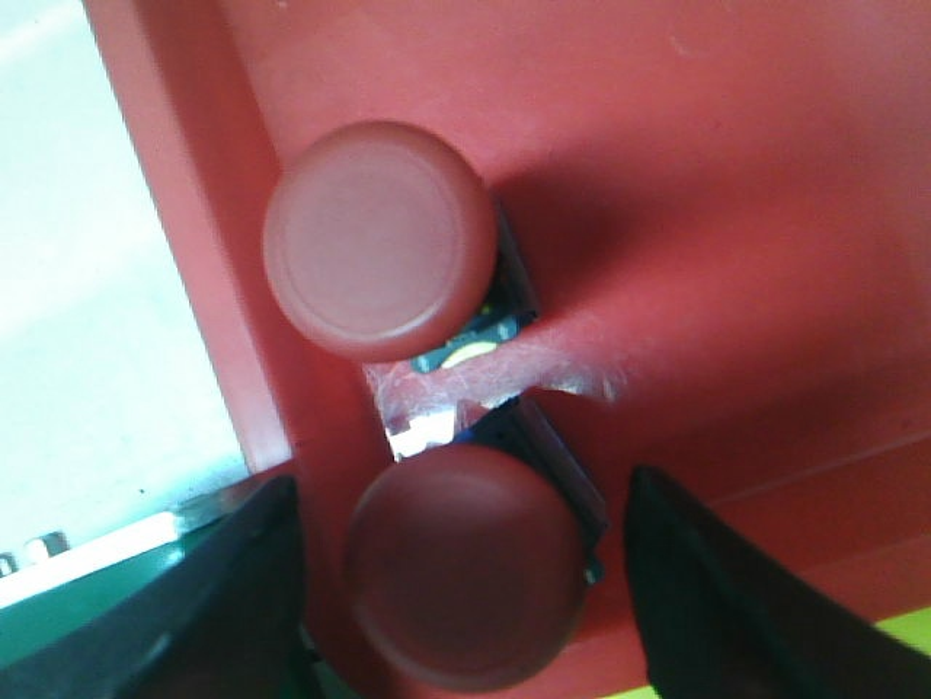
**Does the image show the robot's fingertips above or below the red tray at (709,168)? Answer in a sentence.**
The robot's fingertips appear below the red tray at (709,168) in the image.

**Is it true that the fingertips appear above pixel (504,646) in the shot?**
Yes.

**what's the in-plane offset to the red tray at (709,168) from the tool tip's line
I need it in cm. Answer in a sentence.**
Correction is 5.6 centimetres right and 4.7 centimetres up.

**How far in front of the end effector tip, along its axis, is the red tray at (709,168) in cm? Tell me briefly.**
Approx. 8.0 centimetres.

